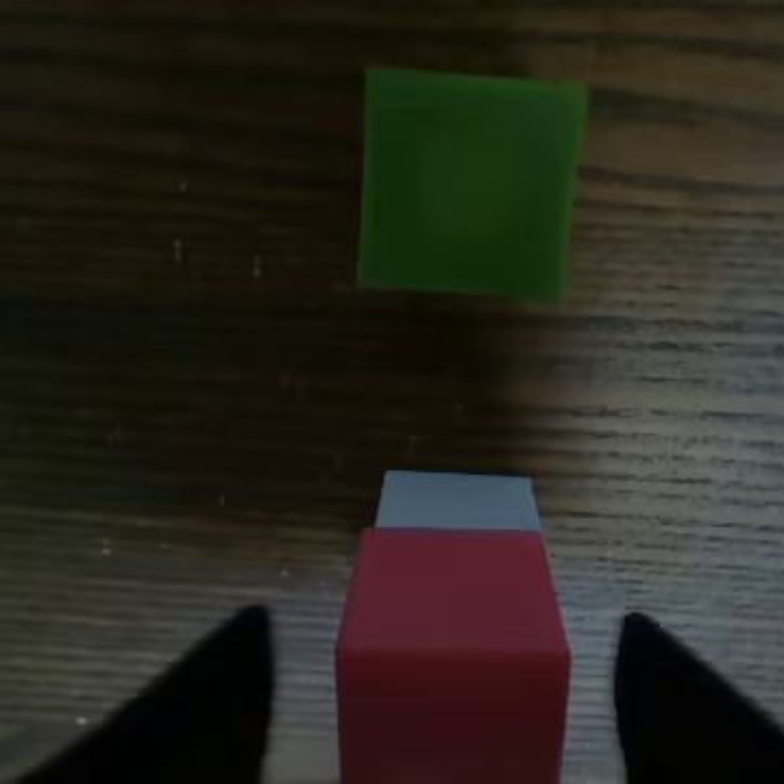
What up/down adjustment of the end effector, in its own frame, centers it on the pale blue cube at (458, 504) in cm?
0.8 up

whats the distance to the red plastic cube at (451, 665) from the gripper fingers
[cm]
2.0

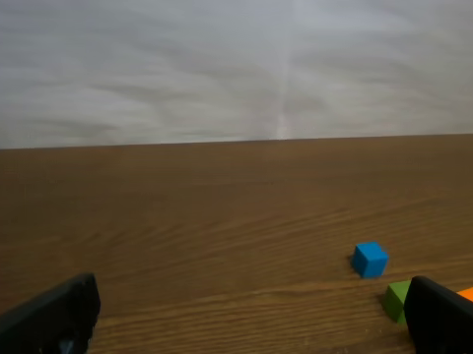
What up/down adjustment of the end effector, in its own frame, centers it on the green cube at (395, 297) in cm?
15.7 down

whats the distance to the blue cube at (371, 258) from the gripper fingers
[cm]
28.1

